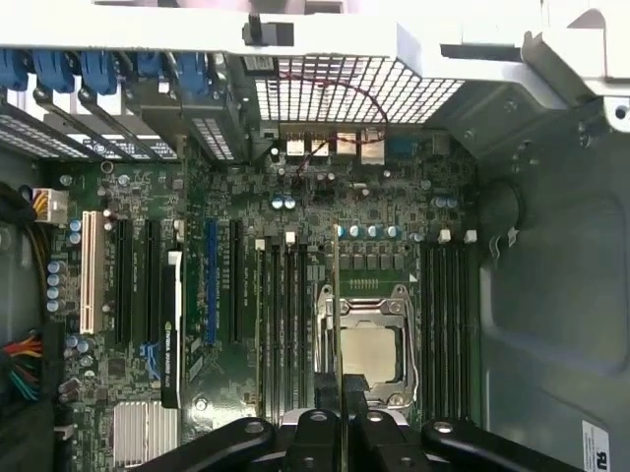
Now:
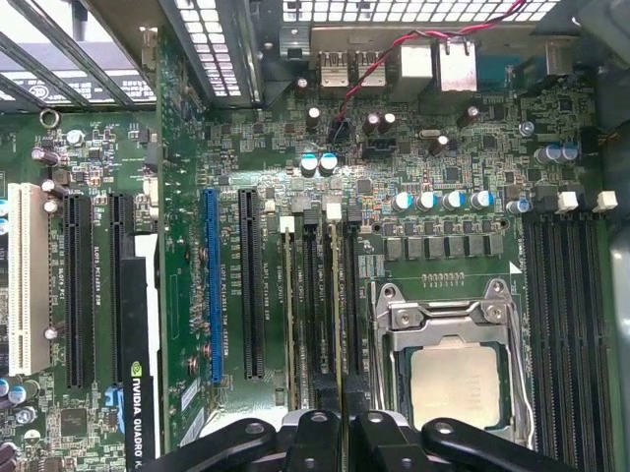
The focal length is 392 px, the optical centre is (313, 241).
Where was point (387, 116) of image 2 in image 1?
[329, 175]
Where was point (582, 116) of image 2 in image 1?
[465, 177]
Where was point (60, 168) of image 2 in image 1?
[113, 200]
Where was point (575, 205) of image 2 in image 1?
[448, 238]
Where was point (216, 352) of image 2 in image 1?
[211, 324]
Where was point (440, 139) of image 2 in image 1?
[363, 191]
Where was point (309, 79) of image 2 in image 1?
[279, 148]
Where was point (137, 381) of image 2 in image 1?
[168, 332]
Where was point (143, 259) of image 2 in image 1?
[174, 266]
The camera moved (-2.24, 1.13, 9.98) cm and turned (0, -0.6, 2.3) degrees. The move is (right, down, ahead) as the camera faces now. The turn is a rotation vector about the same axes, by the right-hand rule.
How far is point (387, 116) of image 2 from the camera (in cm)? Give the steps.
Same point in image 1: (329, 175)
Lens distortion: small
With the camera's turn undone = (329, 175) rotated by (0, 0.6, -2.3) degrees = (330, 174)
Shift in y = 174 - 116 = 58 px
Pixels from centre = 174 - 241 = -67 px
Depth = (focal length * move down - pixels from centre * move ahead) / shift = (392 * 1.13 - (-67) * 9.98) / 58 = (442.96 - (-668.66)) / 58 = 1111.62 / 58 = 19.2 cm
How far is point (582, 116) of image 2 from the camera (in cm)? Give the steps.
Same point in image 1: (465, 177)
Lens distortion: small
With the camera's turn undone = (465, 177) rotated by (0, 0.6, -2.3) degrees = (467, 171)
Shift in x = 467 - 582 = -115 px
Pixels from centre = 467 - 313 = 154 px
Depth = (focal length * move right - pixels from centre * move ahead) / shift = (392 * (-2.24) - 154 * 9.98) / (-115) = (-878.08 - 1536.92) / (-115) = -2415 / (-115) = 21.0 cm
